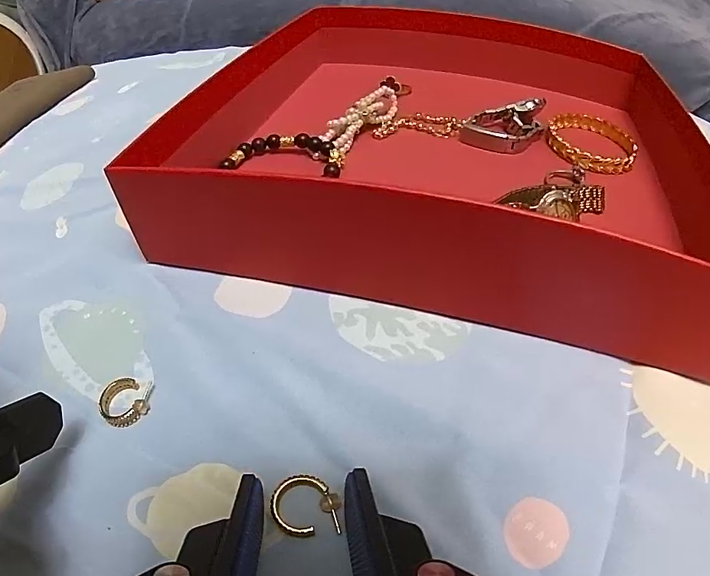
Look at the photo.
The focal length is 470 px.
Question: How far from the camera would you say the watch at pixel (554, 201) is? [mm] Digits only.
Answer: 181

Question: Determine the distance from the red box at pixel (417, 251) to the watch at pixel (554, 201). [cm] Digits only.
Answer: 7.7

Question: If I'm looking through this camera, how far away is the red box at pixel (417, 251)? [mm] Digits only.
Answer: 146

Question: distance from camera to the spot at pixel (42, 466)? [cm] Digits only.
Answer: 12.4

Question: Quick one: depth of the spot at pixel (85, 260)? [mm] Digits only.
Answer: 197

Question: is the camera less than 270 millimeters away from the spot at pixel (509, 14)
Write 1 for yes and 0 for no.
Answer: 0

